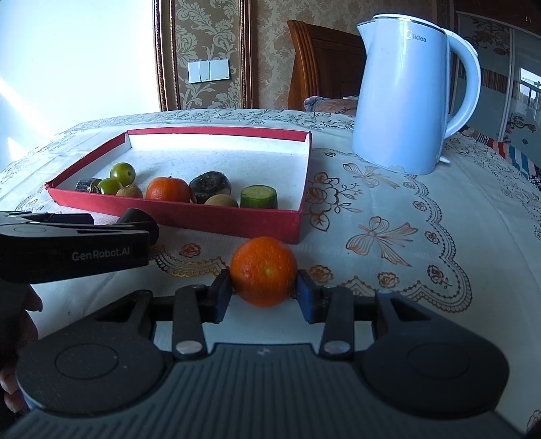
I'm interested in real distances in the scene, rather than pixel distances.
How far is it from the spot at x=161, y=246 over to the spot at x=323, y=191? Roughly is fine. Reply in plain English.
Taking depth into account, the spot at x=161, y=246 and the spot at x=323, y=191 are 176 millimeters apart.
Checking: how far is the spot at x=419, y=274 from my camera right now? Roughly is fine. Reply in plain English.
The spot at x=419, y=274 appears at a camera distance of 168 millimeters.
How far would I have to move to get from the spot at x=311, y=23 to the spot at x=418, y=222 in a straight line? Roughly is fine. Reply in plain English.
As the crow flies, the spot at x=311, y=23 to the spot at x=418, y=222 is 1309 millimeters.
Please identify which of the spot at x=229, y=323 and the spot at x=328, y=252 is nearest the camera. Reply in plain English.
Of the spot at x=229, y=323 and the spot at x=328, y=252, the camera is closer to the spot at x=229, y=323.
